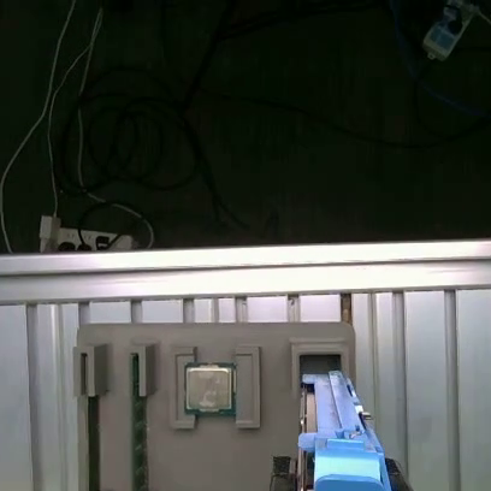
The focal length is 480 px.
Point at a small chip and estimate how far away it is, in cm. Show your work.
Location: (209, 384)
Edge pixels: (185, 389), (234, 389)
Apparent span = 234 - 185 = 49 px
True span ≈ 3.5 cm
Distance = focal length · true span / apparent span = 480 · 3.5 / 49 = 34.3 cm
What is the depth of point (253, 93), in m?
1.195
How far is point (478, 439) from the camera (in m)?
0.367
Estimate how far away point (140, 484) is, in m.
0.344
